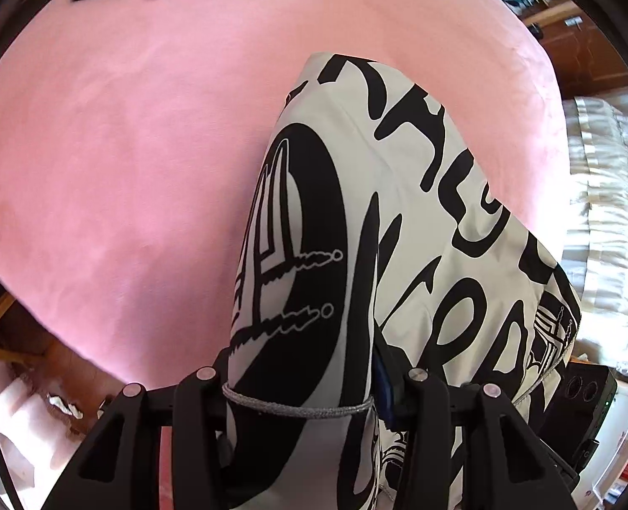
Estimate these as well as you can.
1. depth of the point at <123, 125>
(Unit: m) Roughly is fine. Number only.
0.15
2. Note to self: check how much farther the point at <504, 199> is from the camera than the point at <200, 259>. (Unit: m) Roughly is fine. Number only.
0.11
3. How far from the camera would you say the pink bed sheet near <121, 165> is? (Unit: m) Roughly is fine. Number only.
0.16
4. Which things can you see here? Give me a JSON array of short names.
["white and black printed fabric", "pink cloth-covered surface", "black gripper", "white gathered fabric", "brown floor"]
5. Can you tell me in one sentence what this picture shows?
A black gripper is at a bundle of white fabric with bold black lettering and drawings, above a surface covered in pink cloth.
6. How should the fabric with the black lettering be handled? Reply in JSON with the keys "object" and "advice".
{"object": "white fabric with black lettering", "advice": "Grip it gently by a fold and move it slowly so it doesn't snag or slip."}
